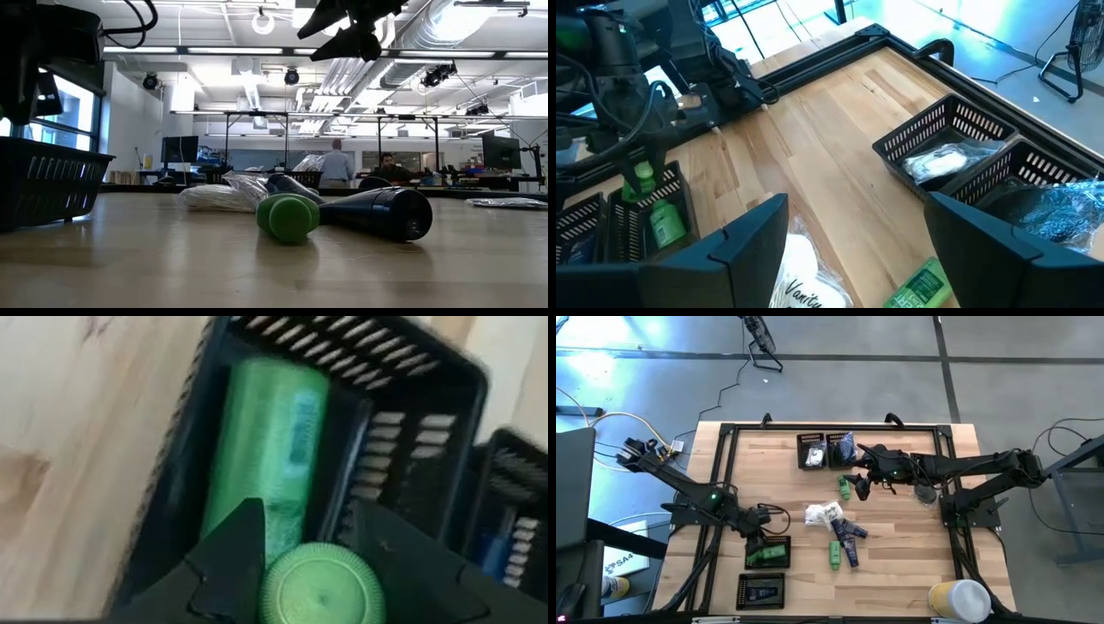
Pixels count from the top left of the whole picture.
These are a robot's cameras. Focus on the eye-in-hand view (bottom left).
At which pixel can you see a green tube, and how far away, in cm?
(314, 619), 8.2 cm

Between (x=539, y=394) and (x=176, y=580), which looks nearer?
(x=176, y=580)

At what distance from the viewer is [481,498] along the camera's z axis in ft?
0.60

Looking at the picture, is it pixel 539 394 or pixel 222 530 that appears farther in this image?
pixel 539 394

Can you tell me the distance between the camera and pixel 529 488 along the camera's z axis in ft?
0.79

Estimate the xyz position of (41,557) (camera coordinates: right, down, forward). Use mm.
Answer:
(-79, 30, 160)

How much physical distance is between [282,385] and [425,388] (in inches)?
2.58

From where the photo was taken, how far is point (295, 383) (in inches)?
6.68

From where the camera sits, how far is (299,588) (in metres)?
0.08

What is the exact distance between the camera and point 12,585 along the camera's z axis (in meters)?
0.16

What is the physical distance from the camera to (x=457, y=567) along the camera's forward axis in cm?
7.3

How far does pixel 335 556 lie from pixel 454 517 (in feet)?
0.37

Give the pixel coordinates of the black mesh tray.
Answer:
(193, 448)

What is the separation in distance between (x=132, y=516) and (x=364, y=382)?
0.11 m

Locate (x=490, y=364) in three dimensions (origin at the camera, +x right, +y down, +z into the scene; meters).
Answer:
(0.123, -0.061, 0.269)

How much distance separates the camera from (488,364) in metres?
0.27

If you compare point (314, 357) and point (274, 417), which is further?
point (314, 357)

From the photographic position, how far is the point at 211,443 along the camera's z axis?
0.18 meters
